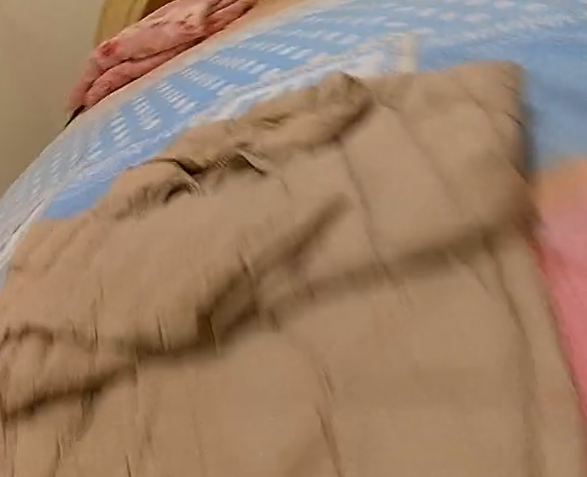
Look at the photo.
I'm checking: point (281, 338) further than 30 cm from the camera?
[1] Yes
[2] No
[2] No

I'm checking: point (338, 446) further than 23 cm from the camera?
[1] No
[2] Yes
[1] No

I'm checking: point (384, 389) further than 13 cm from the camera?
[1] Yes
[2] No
[1] Yes

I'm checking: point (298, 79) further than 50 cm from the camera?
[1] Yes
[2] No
[1] Yes

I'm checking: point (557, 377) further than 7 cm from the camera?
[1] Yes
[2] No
[1] Yes

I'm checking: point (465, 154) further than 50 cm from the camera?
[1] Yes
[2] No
[2] No

